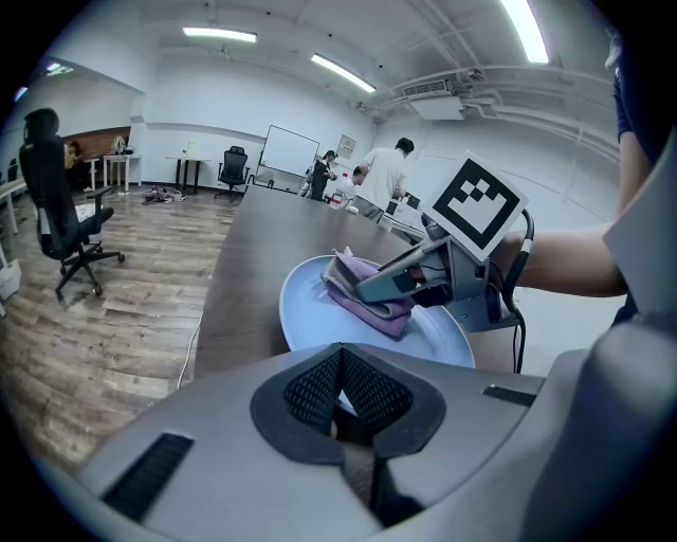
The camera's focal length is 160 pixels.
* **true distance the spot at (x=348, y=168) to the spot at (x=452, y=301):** 17 feet
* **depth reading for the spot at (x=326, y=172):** 8 feet
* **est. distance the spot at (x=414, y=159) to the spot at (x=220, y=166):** 14 feet
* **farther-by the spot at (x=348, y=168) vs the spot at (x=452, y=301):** 14 feet
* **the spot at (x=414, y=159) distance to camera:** 10 feet
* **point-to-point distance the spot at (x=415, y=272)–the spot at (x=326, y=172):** 9 feet
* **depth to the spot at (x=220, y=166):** 8 feet
